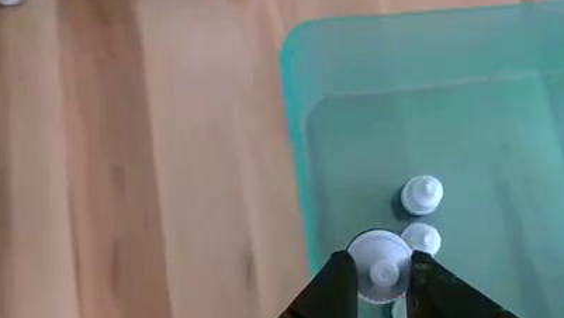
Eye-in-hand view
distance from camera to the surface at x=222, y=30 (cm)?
26.7
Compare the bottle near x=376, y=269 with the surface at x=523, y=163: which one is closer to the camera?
bottle near x=376, y=269
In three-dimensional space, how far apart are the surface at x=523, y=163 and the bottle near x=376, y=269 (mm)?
183
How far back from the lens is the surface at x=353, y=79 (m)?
0.256
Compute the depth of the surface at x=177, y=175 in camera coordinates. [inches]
9.7
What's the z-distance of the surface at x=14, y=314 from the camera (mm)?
231
